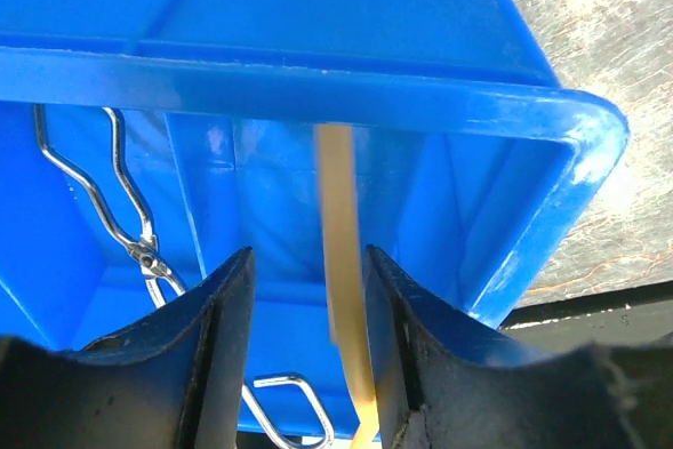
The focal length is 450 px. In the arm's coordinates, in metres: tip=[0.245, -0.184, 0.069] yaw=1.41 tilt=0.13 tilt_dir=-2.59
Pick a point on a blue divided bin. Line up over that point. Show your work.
Blue divided bin: at (45, 30)
Going straight down, the gripper lands at: (320, 150)
Gap right in the picture ≈ -0.047 m
Gap up in the picture ≈ 0.083 m
Picture right, in the arm's axes = (cos(yaw), sin(yaw)) = (cos(1.41), sin(1.41)) = (0.160, 0.987)
Picture up, in the arm's axes = (-sin(yaw), cos(yaw)) = (-0.987, 0.160)
Move = gap right * picture right + gap up * picture up = -0.047 * (0.160, 0.987) + 0.083 * (-0.987, 0.160) = (-0.089, -0.033) m
Goal = tip + move = (0.245, -0.184) + (-0.089, -0.033) = (0.156, -0.217) m
Distance to move = sqrt((-0.089)^2 + (-0.033)^2) = 0.095 m
Lined up to begin with (within 0.02 m)? 0.095 >= 0.02, so no
